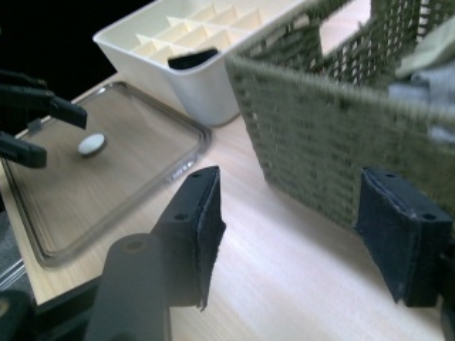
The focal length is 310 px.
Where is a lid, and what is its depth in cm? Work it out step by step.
Pixel: (76, 195)
Opposite edges: (22, 215), (165, 106)
Apparent size = √((165 − 22)² + (215 − 106)²) = 180 px
Real size ≈ 20.3 cm
Depth = focal length × real size / apparent size = 310 × 20.3 / 180 = 35.0 cm
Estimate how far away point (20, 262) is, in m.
1.260
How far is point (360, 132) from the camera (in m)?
0.150
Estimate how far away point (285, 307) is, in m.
0.198
